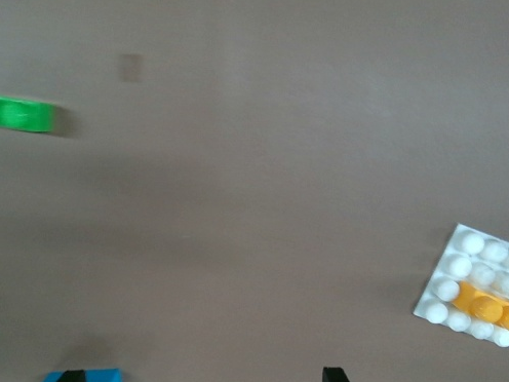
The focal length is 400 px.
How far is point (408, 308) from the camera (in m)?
0.508
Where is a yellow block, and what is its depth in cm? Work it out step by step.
Location: (492, 308)
Edges: (486, 320), (497, 296)
Size in the image = √((497 − 486)² + (320 − 296)²) = 26 px
Physical size ≈ 3.1 cm
Depth = focal length × physical size ÷ size in the image = 400 × 3.1 ÷ 26 = 47.7 cm
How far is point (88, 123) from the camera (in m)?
0.455
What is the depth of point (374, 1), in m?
0.422
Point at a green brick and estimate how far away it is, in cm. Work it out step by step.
Location: (6, 112)
Edges: (8, 127), (13, 98)
Size in the image = √((13 − 8)² + (127 − 98)²) = 29 px
Physical size ≈ 3.0 cm
Depth = focal length × physical size ÷ size in the image = 400 × 3.0 ÷ 29 = 41.4 cm
